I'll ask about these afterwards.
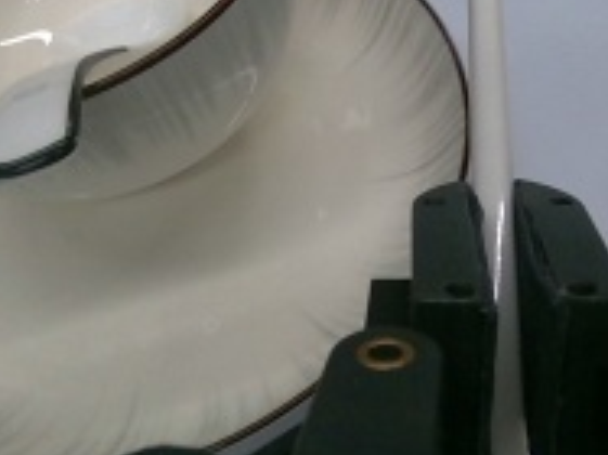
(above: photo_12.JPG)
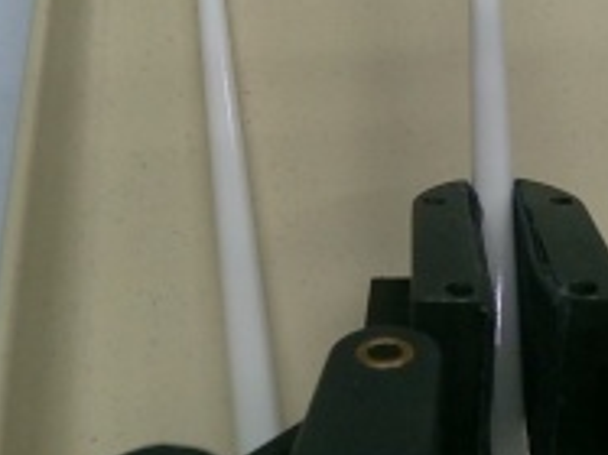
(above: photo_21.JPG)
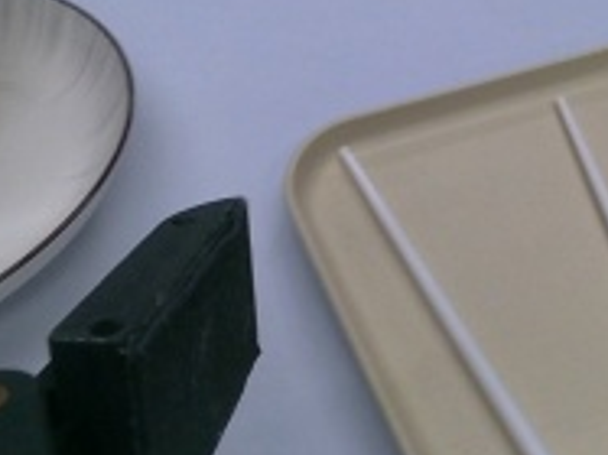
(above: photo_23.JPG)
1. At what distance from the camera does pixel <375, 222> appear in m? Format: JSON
{"result_m": 0.240}
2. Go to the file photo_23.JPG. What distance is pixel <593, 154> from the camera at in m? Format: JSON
{"result_m": 0.255}
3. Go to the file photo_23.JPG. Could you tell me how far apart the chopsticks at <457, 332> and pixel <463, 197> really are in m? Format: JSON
{"result_m": 0.057}
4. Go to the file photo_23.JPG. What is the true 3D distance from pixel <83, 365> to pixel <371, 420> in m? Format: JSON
{"result_m": 0.140}
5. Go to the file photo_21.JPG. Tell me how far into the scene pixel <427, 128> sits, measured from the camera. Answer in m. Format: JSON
{"result_m": 0.138}
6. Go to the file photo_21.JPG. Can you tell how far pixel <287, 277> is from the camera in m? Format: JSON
{"result_m": 0.123}
